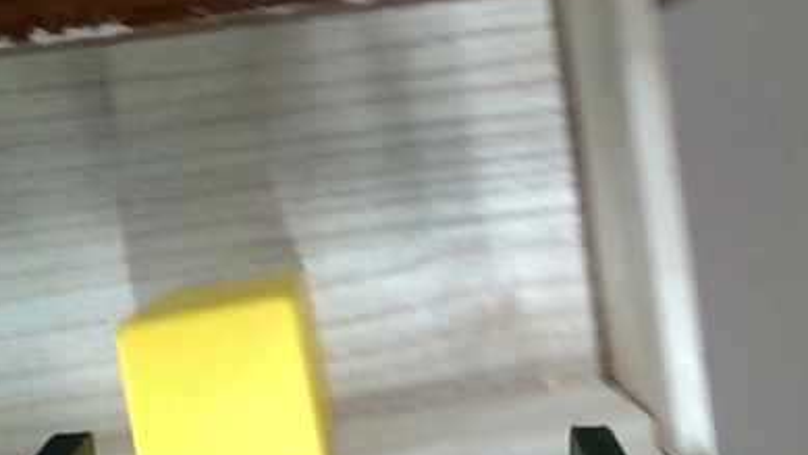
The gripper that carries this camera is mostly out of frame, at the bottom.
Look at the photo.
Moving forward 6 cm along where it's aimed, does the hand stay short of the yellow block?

nope

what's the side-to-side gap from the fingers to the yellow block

left 3.3 cm

